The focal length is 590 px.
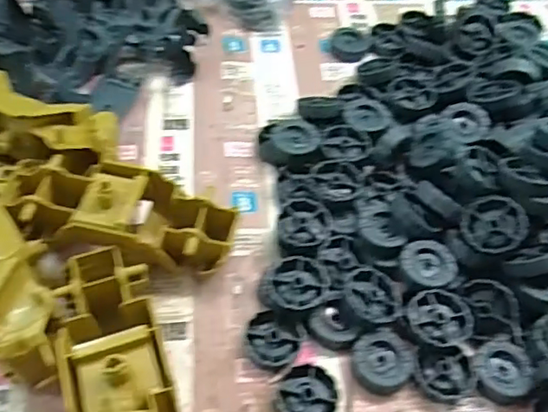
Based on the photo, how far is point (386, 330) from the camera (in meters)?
0.41

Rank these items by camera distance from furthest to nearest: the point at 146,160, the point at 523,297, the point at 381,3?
the point at 381,3 > the point at 146,160 > the point at 523,297

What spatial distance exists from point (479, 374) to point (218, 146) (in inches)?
10.44

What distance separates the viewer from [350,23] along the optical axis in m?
0.61

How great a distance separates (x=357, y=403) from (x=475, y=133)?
242 mm

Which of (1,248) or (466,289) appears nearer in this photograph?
(1,248)

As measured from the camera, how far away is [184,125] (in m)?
0.51

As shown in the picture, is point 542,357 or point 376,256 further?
point 376,256

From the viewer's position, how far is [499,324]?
39.9cm

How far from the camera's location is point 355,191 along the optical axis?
1.480 feet

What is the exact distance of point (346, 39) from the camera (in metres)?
0.58

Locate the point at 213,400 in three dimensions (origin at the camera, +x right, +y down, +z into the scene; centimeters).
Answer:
(-3.8, 12.2, 37.3)

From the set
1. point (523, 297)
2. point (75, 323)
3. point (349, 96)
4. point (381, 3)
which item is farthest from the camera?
point (381, 3)

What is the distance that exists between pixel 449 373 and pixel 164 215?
8.75 inches

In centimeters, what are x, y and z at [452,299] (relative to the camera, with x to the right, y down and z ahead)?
(12.0, 6.3, 40.0)

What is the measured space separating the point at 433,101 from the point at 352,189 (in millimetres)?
127

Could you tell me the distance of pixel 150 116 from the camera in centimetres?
51.1

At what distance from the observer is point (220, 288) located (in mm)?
418

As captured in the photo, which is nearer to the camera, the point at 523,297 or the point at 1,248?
the point at 1,248

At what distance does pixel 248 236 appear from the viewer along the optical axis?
0.45 meters

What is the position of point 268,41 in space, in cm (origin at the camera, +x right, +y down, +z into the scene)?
(-0.5, -16.2, 58.5)

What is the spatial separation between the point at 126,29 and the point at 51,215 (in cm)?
19.8

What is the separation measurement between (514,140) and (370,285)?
0.17 meters
